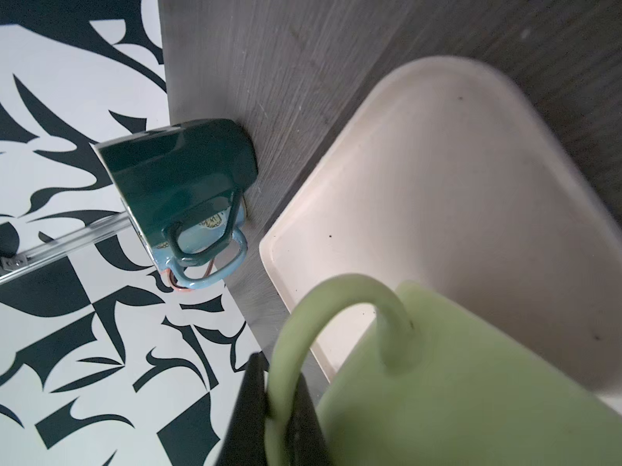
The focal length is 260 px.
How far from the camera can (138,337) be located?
24.20 inches

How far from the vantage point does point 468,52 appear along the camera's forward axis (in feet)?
0.30

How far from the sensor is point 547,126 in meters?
0.09

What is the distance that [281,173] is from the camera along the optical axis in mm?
220

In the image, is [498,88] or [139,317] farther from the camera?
[139,317]

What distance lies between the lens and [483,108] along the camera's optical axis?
0.09 meters

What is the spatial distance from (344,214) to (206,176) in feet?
0.37

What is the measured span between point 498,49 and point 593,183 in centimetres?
4.7

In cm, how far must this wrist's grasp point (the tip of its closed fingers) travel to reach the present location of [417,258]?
9.1

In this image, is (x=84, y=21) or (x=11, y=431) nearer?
(x=84, y=21)

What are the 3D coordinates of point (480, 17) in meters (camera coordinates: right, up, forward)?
(0.052, 0.063, 0.086)

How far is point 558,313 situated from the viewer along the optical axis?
0.10 meters

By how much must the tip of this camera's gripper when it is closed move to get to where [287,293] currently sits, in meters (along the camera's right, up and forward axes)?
(-0.021, -0.016, 0.215)

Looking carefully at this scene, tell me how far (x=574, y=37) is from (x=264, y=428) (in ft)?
0.40

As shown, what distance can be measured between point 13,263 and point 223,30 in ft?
2.34

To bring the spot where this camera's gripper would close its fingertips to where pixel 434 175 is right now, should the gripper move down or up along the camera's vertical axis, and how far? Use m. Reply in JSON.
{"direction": "up", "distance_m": 0.074}

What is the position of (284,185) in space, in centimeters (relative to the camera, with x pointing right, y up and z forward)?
(-2.4, 3.8, 22.5)

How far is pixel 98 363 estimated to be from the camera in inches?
22.37

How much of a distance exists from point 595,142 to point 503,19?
0.04 meters

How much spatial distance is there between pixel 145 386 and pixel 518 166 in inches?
30.63

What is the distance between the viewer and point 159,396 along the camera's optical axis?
23.65 inches

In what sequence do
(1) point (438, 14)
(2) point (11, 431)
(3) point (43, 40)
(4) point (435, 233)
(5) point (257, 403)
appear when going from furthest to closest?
(2) point (11, 431) > (3) point (43, 40) > (4) point (435, 233) > (1) point (438, 14) > (5) point (257, 403)

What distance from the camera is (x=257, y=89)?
0.637 ft

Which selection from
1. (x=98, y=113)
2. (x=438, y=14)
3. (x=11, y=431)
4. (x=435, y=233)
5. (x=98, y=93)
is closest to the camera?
(x=438, y=14)

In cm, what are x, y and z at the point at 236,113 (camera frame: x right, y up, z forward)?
(-6.9, 10.3, 23.5)

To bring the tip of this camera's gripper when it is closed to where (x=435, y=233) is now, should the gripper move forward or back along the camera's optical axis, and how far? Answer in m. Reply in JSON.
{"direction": "forward", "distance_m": 0.036}
